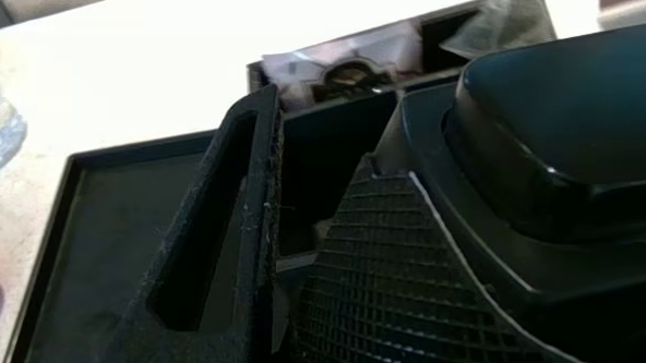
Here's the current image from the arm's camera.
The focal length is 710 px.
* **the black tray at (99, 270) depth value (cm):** 47.1
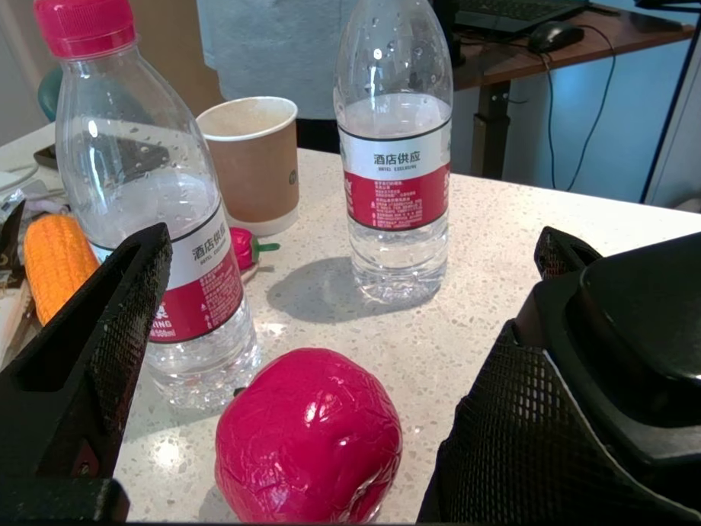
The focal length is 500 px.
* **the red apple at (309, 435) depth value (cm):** 18.5
